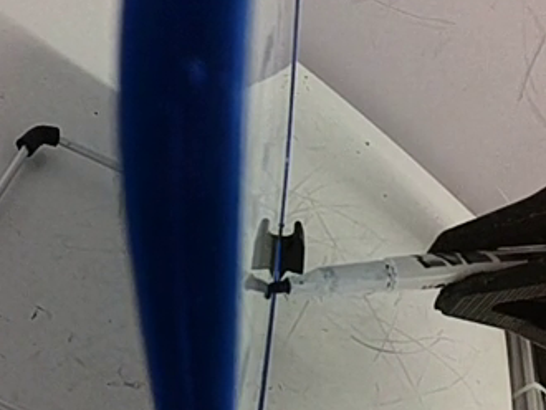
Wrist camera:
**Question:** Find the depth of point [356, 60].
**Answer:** 64.3 centimeters

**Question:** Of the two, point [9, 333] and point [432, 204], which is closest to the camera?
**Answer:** point [9, 333]

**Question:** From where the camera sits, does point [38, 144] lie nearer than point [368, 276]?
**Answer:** no

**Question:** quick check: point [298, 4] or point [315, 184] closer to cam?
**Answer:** point [315, 184]

